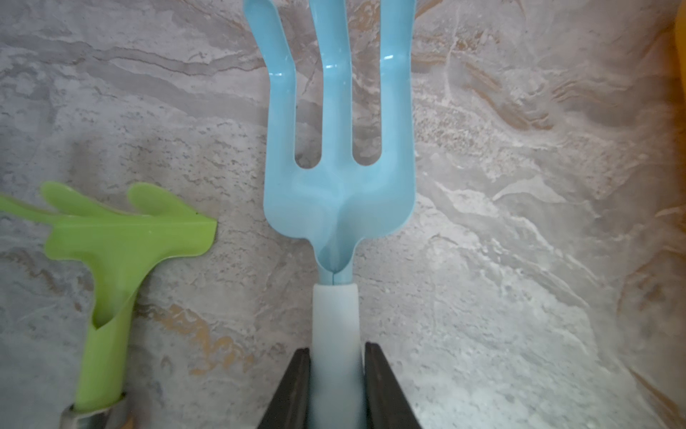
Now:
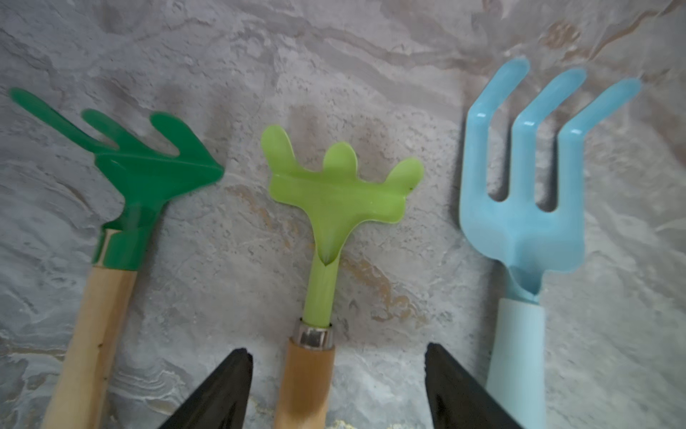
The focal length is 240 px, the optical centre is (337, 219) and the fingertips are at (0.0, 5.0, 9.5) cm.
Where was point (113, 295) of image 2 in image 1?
out of view
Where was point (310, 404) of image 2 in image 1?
out of view
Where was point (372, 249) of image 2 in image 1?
[183, 290]
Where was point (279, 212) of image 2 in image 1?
[67, 271]
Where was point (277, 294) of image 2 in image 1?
[69, 371]
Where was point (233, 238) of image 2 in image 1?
[9, 314]
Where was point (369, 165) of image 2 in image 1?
[172, 192]
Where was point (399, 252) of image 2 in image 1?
[216, 286]
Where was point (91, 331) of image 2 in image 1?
out of view
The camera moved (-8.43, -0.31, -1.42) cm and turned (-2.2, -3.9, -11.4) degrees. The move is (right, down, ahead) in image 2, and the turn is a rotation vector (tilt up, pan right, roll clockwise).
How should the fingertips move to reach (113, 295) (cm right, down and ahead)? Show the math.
Same point in image 1: out of view, so can't triangulate
Estimated depth ~ 10.9 cm
Right of the camera ~ -10.2 cm
Down from the camera ~ 3.2 cm
Offset = (right, down, depth) - fingertips = (-10.2, 3.2, 10.9) - (0.0, 5.0, 9.5) = (-10.2, -1.8, 1.4) cm
Between the fingers? no
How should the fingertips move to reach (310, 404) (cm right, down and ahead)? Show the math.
Same point in image 1: out of view, so can't triangulate
Estimated depth ~ 10.0 cm
Right of the camera ~ -1.1 cm
Down from the camera ~ 7.2 cm
Offset = (right, down, depth) - fingertips = (-1.1, 7.2, 10.0) - (0.0, 5.0, 9.5) = (-1.1, 2.2, 0.5) cm
Between the fingers? no
